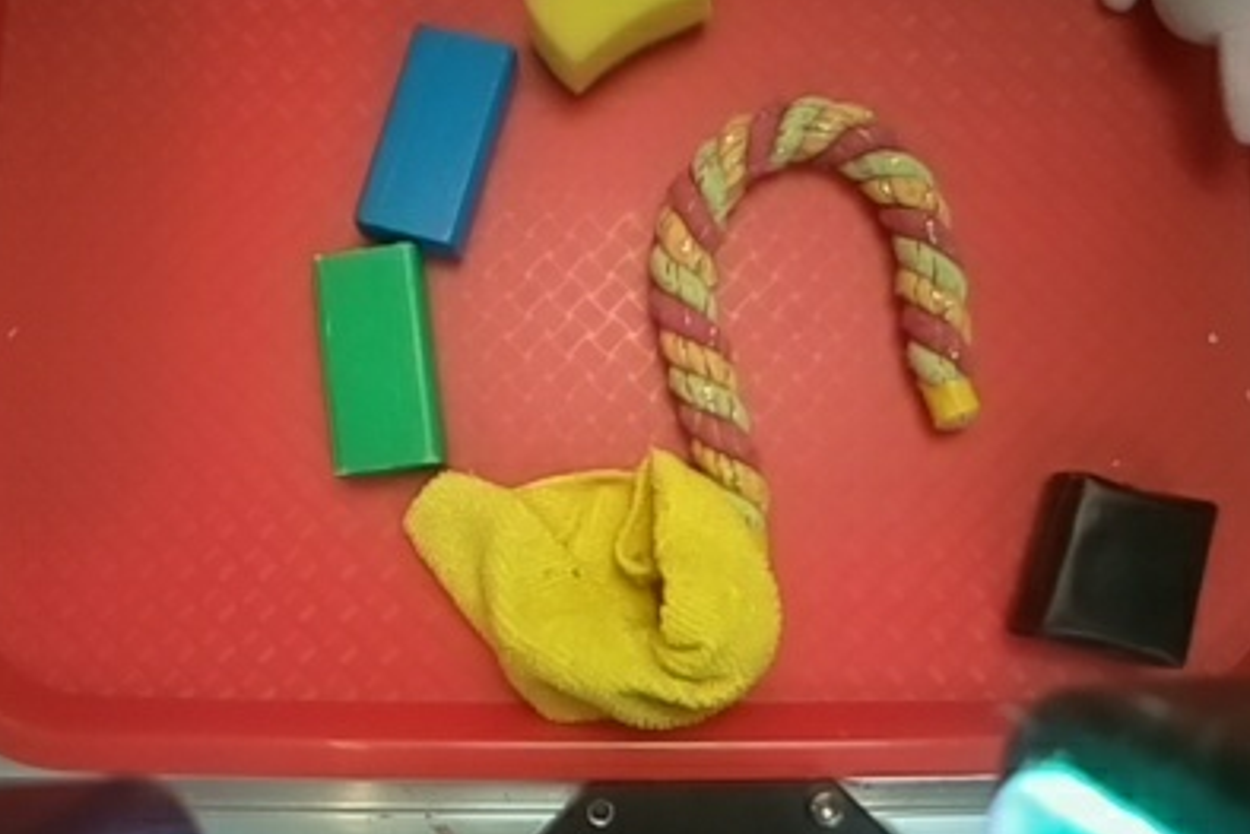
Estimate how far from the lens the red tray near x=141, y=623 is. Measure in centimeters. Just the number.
27.8
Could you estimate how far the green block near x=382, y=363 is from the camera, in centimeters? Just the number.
27.2
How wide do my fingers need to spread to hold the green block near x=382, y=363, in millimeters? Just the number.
30
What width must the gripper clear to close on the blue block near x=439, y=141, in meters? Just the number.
0.029
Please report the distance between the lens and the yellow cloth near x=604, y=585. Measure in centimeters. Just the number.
26.9
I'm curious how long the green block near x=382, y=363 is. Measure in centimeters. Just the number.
5.9
